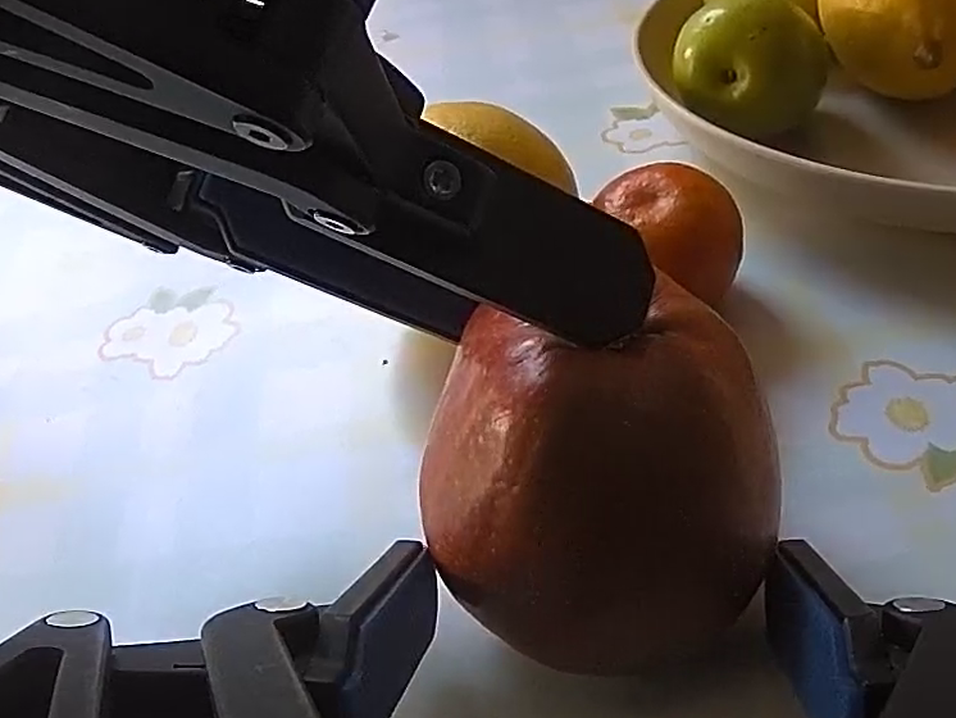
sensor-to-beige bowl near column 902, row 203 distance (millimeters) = 226
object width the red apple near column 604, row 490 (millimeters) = 51
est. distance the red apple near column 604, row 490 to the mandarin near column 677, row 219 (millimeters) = 108
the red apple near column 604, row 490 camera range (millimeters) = 119
